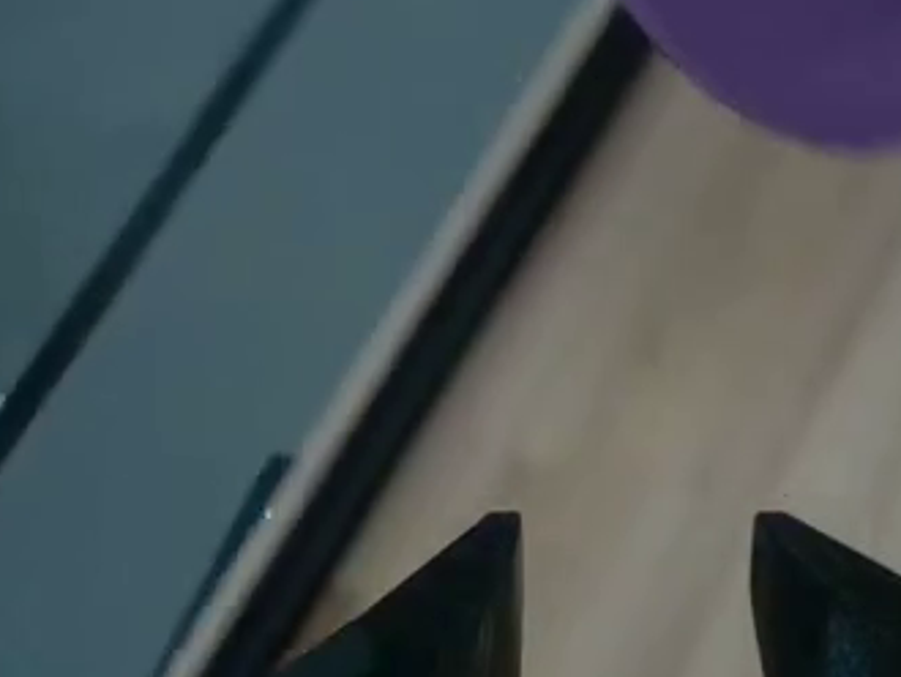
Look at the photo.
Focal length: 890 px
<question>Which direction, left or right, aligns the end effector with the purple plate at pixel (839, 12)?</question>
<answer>right</answer>
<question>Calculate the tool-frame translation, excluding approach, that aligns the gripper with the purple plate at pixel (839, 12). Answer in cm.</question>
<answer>right 6 cm; up 7 cm</answer>
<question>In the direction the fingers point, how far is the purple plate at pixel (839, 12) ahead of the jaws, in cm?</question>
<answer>16 cm</answer>
